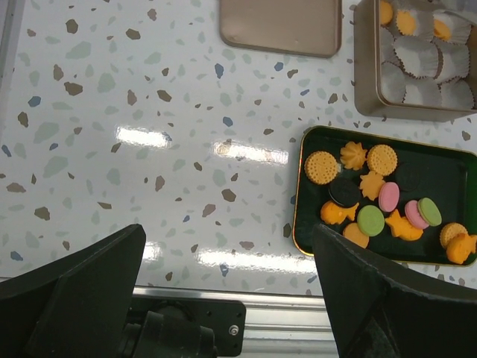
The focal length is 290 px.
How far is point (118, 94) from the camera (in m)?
0.379
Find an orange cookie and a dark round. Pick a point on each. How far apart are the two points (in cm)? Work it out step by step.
Orange cookie: pixel (371, 182), depth: about 42.4 cm
Dark round: pixel (345, 193), depth: about 40.5 cm
Gap in the image plane: about 4.8 cm
Depth gap = 42.4 - 40.5 = 1.9 cm
Straight-line distance = sqrt(gap in the image plane^2 + depth gap^2) = sqrt(4.8^2 + 1.9^2) = 5.2 cm
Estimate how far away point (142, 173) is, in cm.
38.1
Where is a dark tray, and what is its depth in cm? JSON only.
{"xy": [448, 173], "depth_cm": 47.1}
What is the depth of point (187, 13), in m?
0.401
